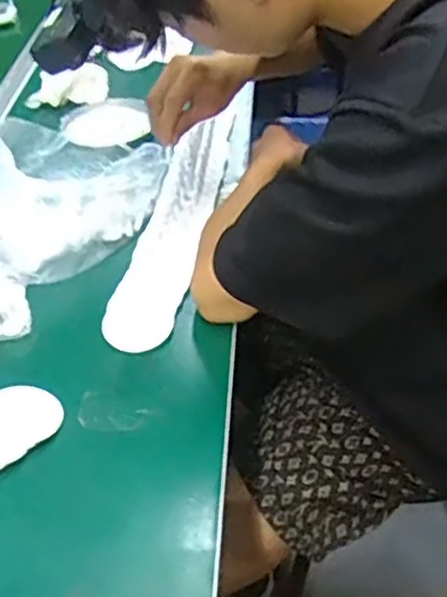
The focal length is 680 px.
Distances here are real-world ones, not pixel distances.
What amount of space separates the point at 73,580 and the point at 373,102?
14.37 inches

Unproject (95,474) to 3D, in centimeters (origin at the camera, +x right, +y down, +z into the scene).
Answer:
(-9.5, 13.1, 49.3)

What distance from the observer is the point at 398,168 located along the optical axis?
0.456m

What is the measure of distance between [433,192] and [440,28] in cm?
10.1

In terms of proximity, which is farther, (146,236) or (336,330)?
(146,236)

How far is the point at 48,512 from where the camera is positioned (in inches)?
18.42

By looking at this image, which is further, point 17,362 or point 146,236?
point 146,236

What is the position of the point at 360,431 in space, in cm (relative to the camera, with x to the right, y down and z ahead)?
(14.7, 14.4, 73.7)

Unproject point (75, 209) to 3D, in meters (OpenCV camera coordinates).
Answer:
(-0.154, -0.092, 0.706)

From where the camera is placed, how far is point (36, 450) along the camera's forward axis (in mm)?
505

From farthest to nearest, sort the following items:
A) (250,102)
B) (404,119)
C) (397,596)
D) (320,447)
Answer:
(397,596)
(250,102)
(320,447)
(404,119)

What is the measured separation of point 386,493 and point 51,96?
677mm

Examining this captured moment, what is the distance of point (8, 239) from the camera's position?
664 mm

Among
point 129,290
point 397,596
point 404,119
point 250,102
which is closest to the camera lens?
point 404,119

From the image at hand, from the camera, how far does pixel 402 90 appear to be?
0.424m

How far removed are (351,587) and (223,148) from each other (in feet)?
2.617

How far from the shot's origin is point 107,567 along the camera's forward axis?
44.6 cm

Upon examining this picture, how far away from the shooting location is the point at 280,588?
101.0 cm

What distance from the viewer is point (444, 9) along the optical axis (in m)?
0.428

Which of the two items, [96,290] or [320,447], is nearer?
[96,290]

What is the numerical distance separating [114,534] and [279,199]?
0.889 feet

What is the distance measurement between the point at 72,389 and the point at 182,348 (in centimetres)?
10.2

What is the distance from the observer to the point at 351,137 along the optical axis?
1.487ft
